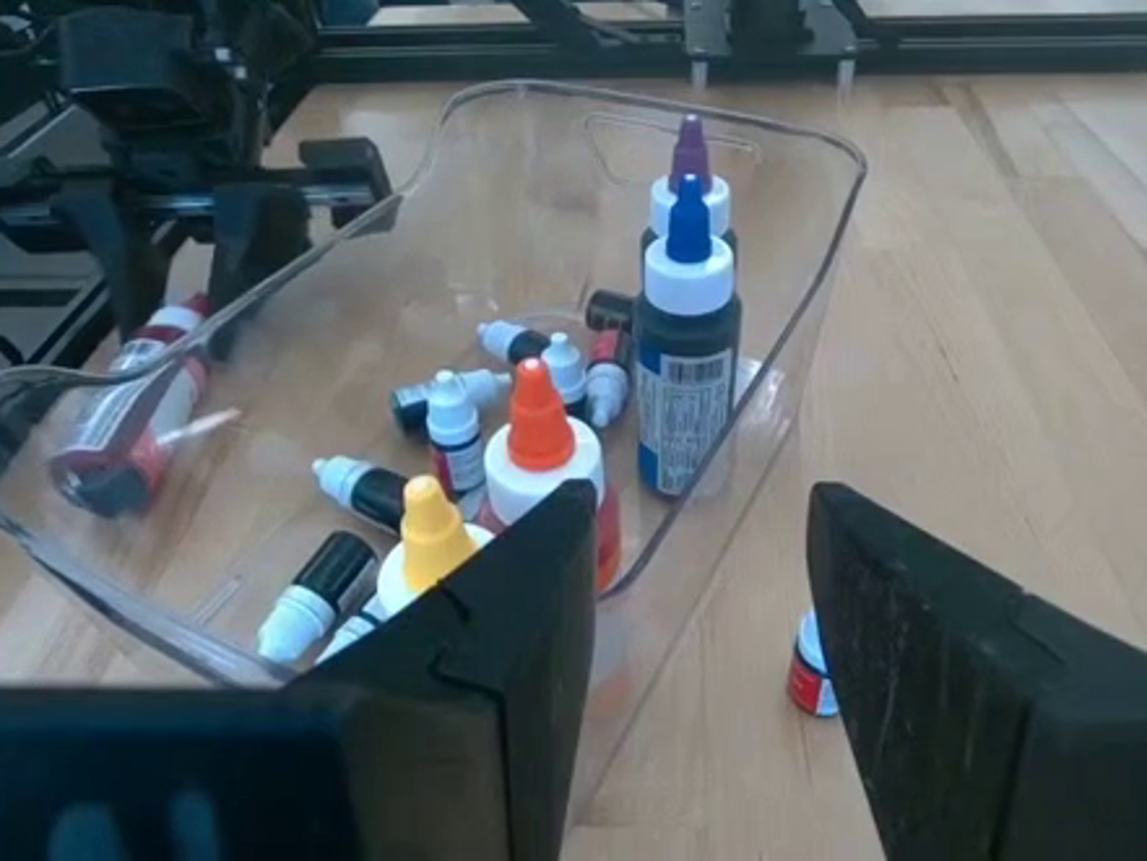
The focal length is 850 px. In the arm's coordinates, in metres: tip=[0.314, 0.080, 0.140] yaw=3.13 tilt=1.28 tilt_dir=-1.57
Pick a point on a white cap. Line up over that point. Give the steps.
White cap: at (453, 414)
Going straight down, the gripper lands: below the picture
Error right in the picture ≈ -0.080 m
Error up in the picture ≈ 0.161 m
Picture right, in the arm's axes = (cos(yaw), sin(yaw)) = (cos(3.13), sin(3.13)) = (-1.000, 0.012)
Picture up, in the arm's axes = (-sin(yaw), cos(yaw)) = (-0.012, -1.000)
Move = error right · picture right + error up · picture up = -0.080 · (-1.000, 0.012) + 0.161 · (-0.012, -1.000) = (0.078, -0.162) m
Target = tip + move = (0.314, 0.080) + (0.078, -0.162) = (0.392, -0.082) m
Distance to move = √(0.078² + (-0.162)²) = 0.180 m
Lined up before the move (within 0.02 m)? 0.180 ≥ 0.02, so no
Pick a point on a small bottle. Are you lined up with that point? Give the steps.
Small bottle: at (544, 453)
Going straight down, the gripper lands: below the picture
Error right in the picture ≈ -0.032 m
Error up in the picture ≈ 0.066 m
Picture right, in the arm's axes = (cos(yaw), sin(yaw)) = (cos(3.13), sin(3.13)) = (-1.000, 0.012)
Picture up, in the arm's axes = (-sin(yaw), cos(yaw)) = (-0.012, -1.000)
Move = error right · picture right + error up · picture up = -0.032 · (-1.000, 0.012) + 0.066 · (-0.012, -1.000) = (0.031, -0.066) m
Target = tip + move = (0.314, 0.080) + (0.031, -0.066) = (0.345, 0.014) m
Distance to move = √(0.031² + (-0.066)²) = 0.073 m
Lined up (within 0.02 m)? 0.073 ≥ 0.02, so no
